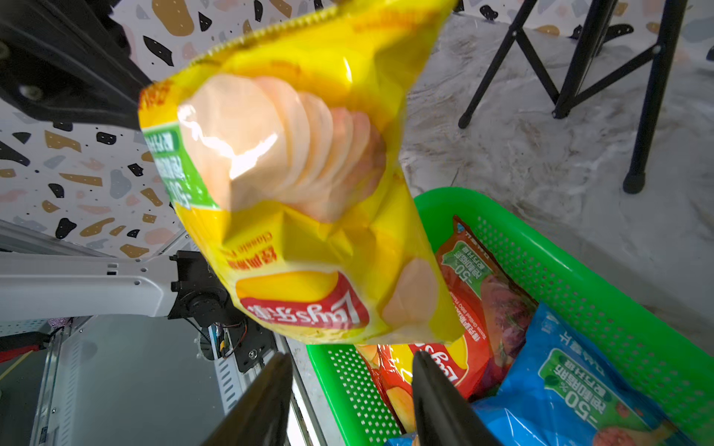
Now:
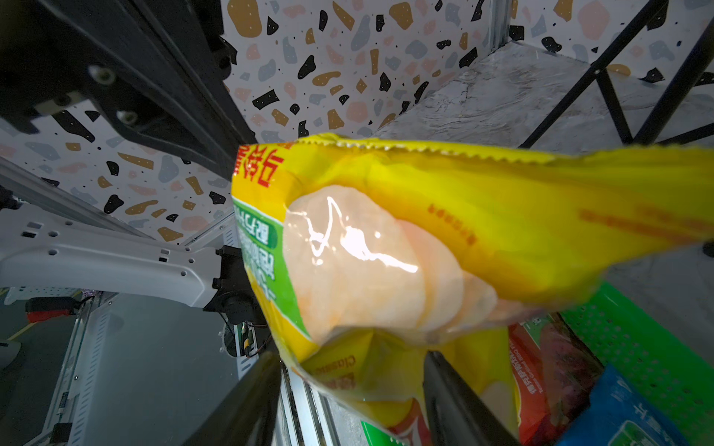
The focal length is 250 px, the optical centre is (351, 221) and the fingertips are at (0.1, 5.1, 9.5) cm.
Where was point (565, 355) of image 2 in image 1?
[503, 301]
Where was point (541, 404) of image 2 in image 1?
[485, 348]
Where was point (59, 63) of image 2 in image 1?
out of view
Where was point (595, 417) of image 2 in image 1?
[529, 350]
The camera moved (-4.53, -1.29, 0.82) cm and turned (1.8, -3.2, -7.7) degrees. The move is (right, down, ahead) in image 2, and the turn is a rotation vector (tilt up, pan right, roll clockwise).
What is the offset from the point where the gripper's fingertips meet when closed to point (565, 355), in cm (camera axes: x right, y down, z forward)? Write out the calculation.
Same point in image 1: (503, 301)
Lens distortion: small
Without the rotation = (503, 301) rotated by (-1.8, 3.2, 7.7) degrees = (511, 334)
Shift in x = 511 - 565 = -54 px
Pixels from centre = 511 - 351 = 160 px
Depth = (focal length * move right - pixels from centre * move ahead) / shift = (250 * (-4.53) - 160 * 0.82) / (-54) = (-1132.5 - 131.2) / (-54) = -1263.7 / (-54) = 23.4 cm
Right of the camera ≈ 20.1 cm
Down from the camera ≈ 11.8 cm
From the fingertips = (right, down, depth) - fingertips = (20.1, 11.8, 23.4) - (0.1, 5.1, 9.5) = (20.0, 6.7, 13.9) cm
Between the fingers? no
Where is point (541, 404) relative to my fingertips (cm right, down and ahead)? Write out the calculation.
Same point in image 1: (485, 348)
Lens distortion: small
Without the rotation = (485, 348) rotated by (-1.8, 3.2, 7.7) degrees = (486, 381)
Shift in x = 486 - 541 = -55 px
Pixels from centre = 486 - 351 = 135 px
Depth = (focal length * move right - pixels from centre * move ahead) / shift = (250 * (-4.53) - 135 * 0.82) / (-55) = (-1132.5 - 110.7) / (-55) = -1243.2 / (-55) = 22.6 cm
Right of the camera ≈ 17.3 cm
Down from the camera ≈ 15.5 cm
From the fingertips = (right, down, depth) - fingertips = (17.3, 15.5, 22.6) - (0.1, 5.1, 9.5) = (17.2, 10.4, 13.1) cm
Between the fingers? no
